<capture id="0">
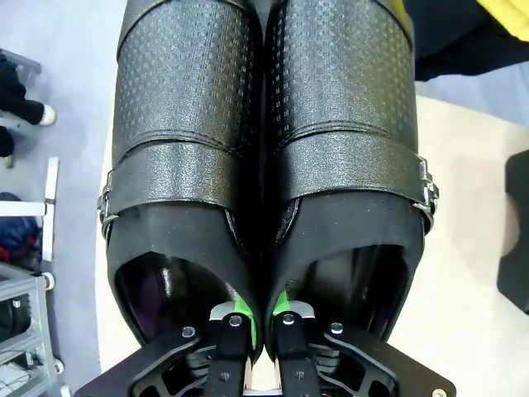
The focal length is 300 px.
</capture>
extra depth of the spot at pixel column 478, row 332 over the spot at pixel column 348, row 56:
17.5 cm.
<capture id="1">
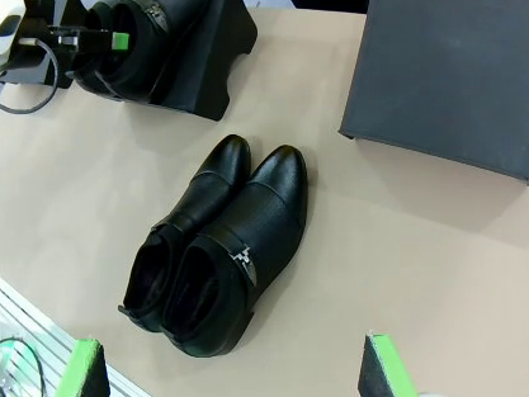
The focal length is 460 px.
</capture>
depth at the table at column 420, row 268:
47.8 cm.
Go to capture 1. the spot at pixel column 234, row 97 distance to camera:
66.6 cm.
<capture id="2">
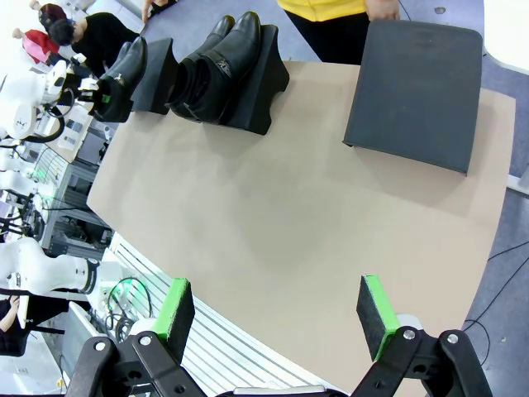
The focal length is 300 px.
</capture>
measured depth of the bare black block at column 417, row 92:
41.3 cm.
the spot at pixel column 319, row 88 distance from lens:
61.8 cm.
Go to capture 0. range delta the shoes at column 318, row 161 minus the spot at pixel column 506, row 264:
-16.6 cm.
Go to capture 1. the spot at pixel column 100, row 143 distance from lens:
75.9 cm.
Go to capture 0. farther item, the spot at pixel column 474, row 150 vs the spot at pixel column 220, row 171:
The spot at pixel column 474, row 150.
